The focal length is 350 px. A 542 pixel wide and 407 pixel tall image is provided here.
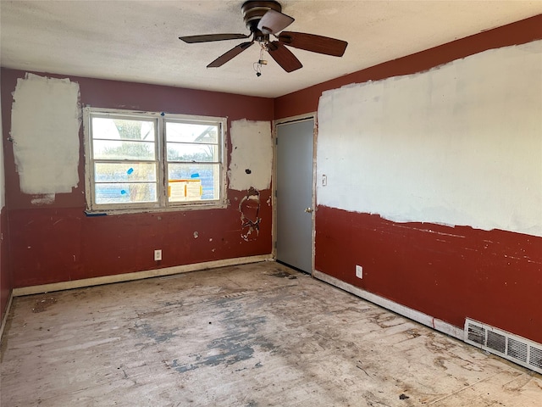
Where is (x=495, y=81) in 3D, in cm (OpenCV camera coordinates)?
(165, -89, 260)

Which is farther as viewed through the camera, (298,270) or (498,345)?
(298,270)

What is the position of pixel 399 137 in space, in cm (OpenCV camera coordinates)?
(122, -62, 337)

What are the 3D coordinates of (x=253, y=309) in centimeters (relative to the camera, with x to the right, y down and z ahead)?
(-17, 106, 355)

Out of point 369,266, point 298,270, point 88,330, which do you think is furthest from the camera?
point 298,270

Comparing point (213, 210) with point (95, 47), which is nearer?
point (95, 47)

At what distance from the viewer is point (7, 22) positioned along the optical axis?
2.49 m

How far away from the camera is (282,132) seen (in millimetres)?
5125

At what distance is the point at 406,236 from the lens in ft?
11.0

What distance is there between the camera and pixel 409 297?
11.0 ft

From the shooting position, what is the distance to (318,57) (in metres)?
3.30

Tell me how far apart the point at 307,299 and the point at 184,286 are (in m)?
1.49

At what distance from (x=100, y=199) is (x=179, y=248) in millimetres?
1160

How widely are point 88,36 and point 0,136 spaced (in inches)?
65.8

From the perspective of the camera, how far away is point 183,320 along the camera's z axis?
329 cm

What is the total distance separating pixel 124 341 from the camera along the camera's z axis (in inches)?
113

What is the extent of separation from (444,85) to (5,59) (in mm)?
4021

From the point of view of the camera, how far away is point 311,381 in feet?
7.63

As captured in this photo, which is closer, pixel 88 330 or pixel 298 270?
pixel 88 330

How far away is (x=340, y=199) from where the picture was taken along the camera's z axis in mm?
4117

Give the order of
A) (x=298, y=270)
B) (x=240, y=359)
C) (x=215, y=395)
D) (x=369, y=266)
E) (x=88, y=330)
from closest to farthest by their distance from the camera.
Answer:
(x=215, y=395) < (x=240, y=359) < (x=88, y=330) < (x=369, y=266) < (x=298, y=270)

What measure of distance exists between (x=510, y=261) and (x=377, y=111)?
1814 millimetres

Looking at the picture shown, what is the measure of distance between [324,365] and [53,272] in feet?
10.6
